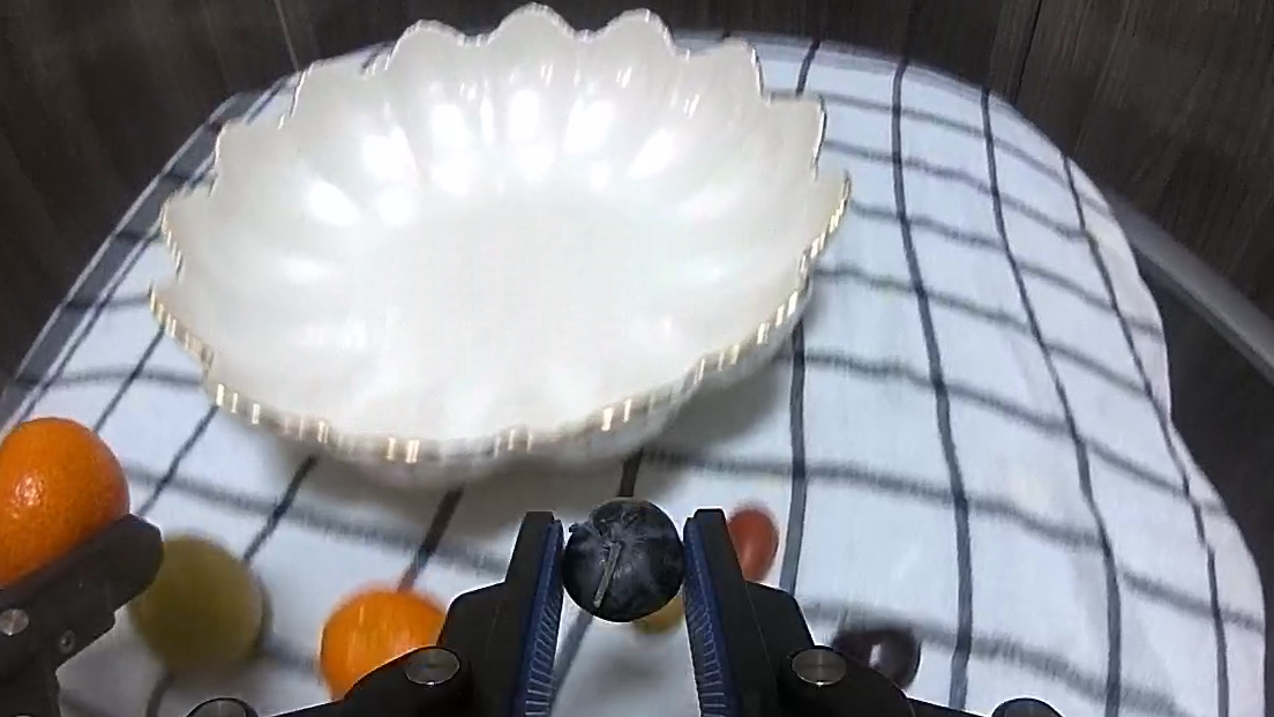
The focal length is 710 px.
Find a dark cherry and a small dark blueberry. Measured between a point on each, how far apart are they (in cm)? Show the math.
Dark cherry: at (884, 645), depth ≈ 18.0 cm
Small dark blueberry: at (621, 562), depth ≈ 11.2 cm
Offset across the image ≈ 9.1 cm
Depth offset = 18.0 - 11.2 = 6.8 cm
Straight-line distance = sqrt(offset across the image^2 + depth offset^2) = sqrt(9.1^2 + 6.8^2) = 11.4 cm
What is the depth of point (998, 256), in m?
0.312
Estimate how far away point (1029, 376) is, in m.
0.262
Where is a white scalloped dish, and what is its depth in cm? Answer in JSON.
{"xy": [506, 245], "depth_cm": 32.8}
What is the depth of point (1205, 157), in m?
0.341
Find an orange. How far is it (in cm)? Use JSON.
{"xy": [377, 625], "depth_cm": 17.9}
